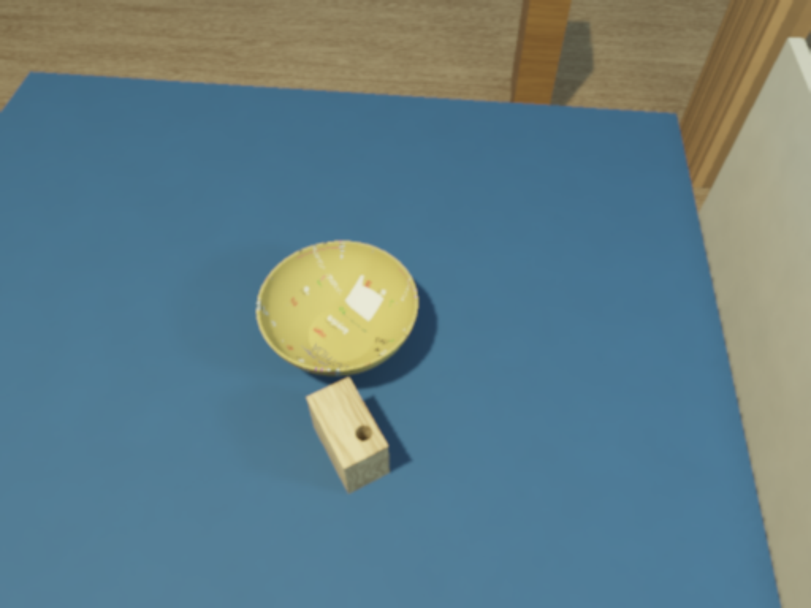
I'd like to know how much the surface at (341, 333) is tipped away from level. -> roughly 0 deg
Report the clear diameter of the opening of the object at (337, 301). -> roughly 17cm
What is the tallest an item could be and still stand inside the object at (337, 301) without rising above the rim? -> roughly 6cm
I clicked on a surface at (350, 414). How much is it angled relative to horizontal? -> roughly 0 deg
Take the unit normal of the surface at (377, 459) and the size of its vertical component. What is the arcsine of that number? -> roughly 1 deg
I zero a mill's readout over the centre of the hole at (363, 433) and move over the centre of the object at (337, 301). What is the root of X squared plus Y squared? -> roughly 15cm
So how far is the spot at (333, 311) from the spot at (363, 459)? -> roughly 22cm
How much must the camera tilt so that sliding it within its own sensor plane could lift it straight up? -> roughly 54 deg
